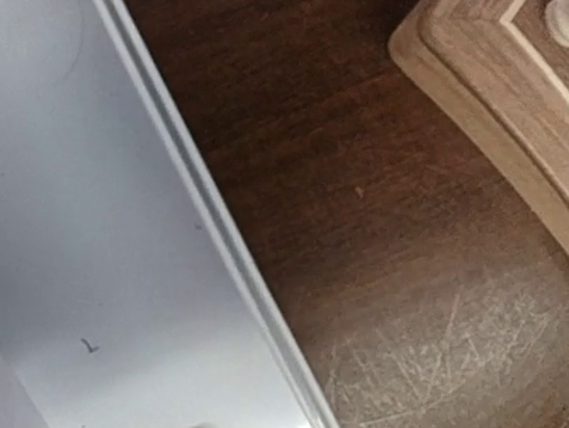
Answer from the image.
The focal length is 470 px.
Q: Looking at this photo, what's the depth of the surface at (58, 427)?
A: 12.7 cm.
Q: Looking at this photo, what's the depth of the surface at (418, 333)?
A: 15.0 cm.
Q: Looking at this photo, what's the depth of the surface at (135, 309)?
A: 13.0 cm.
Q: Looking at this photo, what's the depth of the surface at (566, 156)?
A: 13.1 cm.
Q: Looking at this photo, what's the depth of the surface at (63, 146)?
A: 12.4 cm.
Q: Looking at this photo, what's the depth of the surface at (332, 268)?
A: 14.4 cm.
